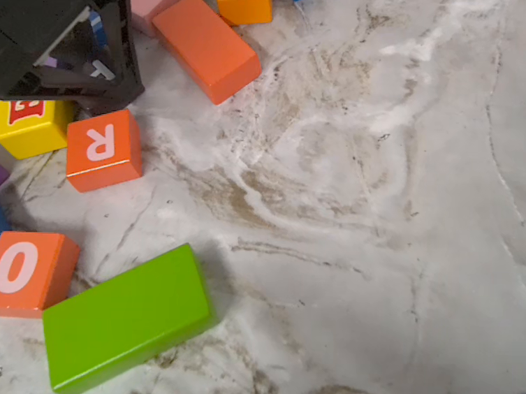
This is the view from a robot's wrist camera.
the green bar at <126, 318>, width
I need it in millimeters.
about 32mm

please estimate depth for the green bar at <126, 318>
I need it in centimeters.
about 17.3cm

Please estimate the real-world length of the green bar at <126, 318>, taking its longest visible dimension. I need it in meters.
about 0.061m

